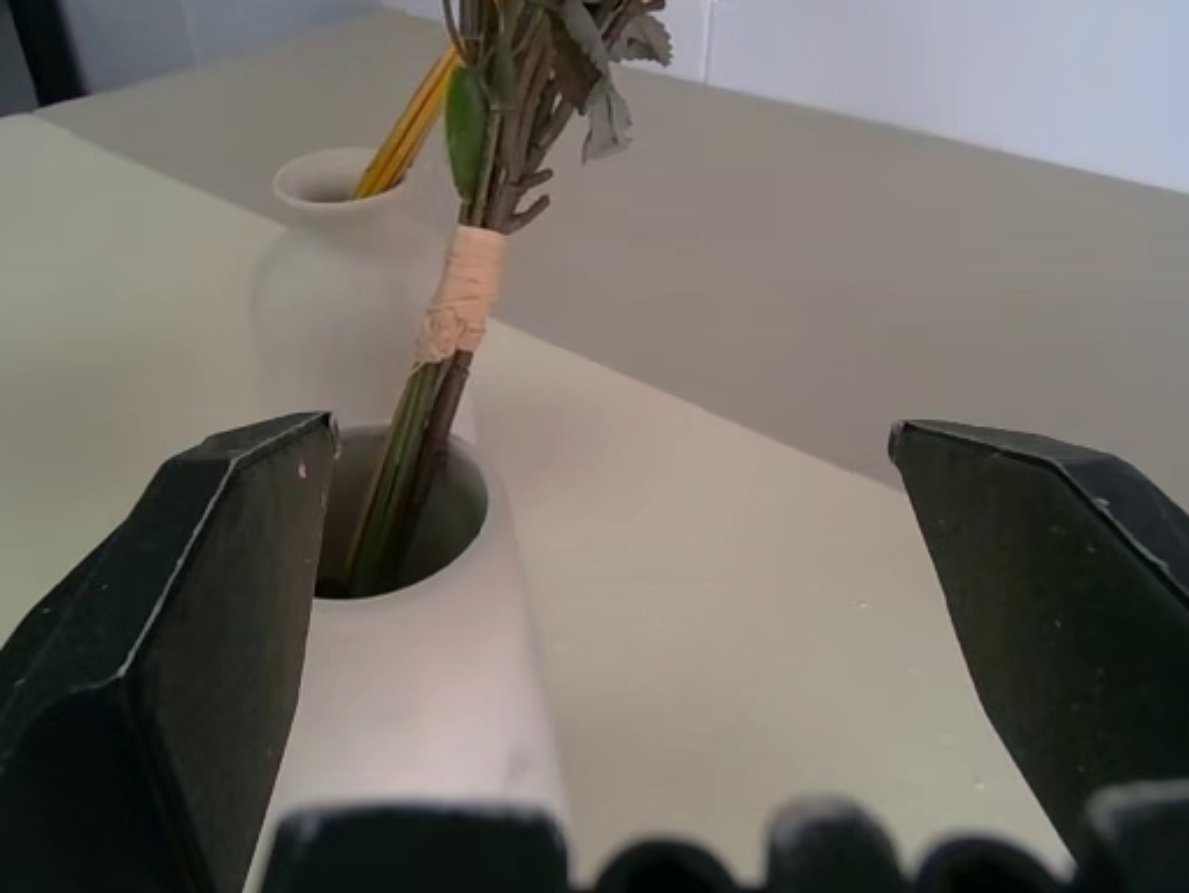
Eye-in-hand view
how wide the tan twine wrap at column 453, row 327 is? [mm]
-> 11 mm
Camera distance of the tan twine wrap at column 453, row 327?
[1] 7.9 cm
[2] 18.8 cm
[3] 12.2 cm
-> 2
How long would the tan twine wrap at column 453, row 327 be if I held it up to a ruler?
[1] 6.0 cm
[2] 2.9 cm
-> 2
